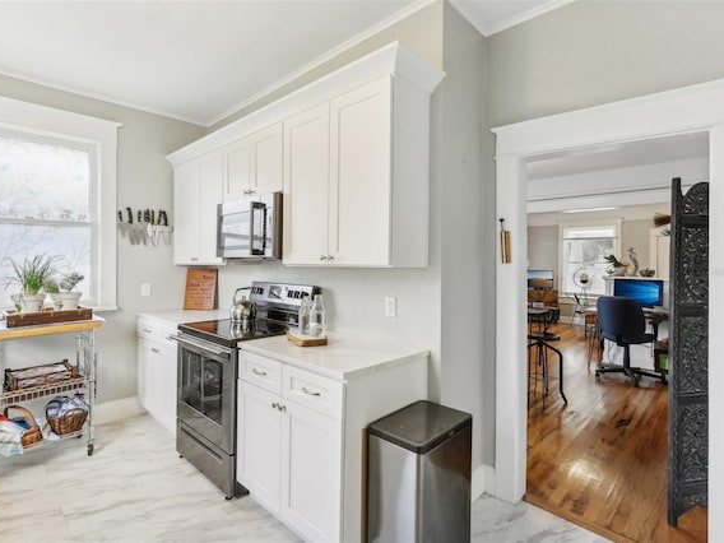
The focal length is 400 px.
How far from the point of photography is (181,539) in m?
2.03

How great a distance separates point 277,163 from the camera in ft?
8.68

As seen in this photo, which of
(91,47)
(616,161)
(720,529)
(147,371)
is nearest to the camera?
(720,529)

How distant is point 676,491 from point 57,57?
4.70 metres

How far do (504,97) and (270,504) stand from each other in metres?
2.68

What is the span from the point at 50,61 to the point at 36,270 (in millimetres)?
1572

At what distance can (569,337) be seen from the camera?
7.91 m

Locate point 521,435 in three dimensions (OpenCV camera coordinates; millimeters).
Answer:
(964, 990, 2441)

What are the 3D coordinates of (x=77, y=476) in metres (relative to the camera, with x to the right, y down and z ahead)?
(-1.90, 1.36, 2.59)

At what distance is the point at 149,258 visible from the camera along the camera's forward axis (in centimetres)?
372

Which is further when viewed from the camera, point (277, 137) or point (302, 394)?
point (277, 137)

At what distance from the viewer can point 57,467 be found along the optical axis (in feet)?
8.82

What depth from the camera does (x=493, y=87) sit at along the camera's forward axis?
2.49 metres

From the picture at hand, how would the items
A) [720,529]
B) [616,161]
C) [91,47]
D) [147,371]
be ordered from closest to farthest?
[720,529] < [91,47] < [147,371] < [616,161]

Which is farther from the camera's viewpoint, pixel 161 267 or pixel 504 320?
pixel 161 267

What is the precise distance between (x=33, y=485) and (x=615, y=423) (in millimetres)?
4465

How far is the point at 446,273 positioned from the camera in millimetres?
2202

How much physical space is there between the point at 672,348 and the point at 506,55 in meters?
1.90

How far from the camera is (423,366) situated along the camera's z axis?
85.4 inches

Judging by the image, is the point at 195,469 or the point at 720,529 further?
the point at 195,469

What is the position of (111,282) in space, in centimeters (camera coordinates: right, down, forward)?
(-222, 10, 346)

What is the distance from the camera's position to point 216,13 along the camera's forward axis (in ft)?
7.49

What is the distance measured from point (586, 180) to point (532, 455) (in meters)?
3.99
